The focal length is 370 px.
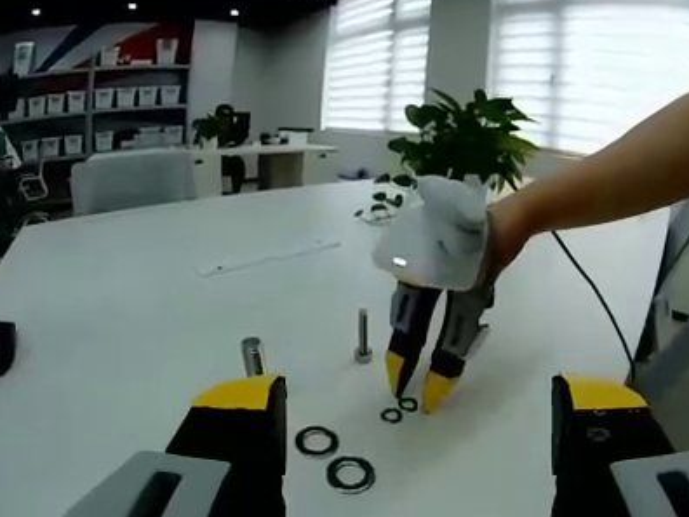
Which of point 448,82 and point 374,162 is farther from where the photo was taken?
point 374,162

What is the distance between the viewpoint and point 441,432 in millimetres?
288

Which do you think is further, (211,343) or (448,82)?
(448,82)

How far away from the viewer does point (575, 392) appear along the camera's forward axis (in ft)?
0.281

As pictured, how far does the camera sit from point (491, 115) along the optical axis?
0.876 m

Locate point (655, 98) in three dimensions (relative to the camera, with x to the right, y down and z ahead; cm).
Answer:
(179.2, -91.6, 142.7)

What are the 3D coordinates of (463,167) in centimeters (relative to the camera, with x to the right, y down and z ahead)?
(32.2, -24.6, 94.3)

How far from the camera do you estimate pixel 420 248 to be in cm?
23.8

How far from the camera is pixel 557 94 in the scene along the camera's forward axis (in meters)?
1.952

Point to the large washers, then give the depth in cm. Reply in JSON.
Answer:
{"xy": [317, 441], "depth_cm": 28.1}

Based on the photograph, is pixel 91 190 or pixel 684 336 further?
pixel 91 190

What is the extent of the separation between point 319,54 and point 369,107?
1.264 m

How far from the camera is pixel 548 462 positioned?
23.6 cm

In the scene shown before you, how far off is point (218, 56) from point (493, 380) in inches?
214.02

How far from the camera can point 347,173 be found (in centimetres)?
383.9

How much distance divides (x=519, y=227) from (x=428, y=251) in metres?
0.099

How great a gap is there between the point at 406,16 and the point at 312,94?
5.578 feet

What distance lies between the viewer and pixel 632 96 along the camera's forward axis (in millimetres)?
1546
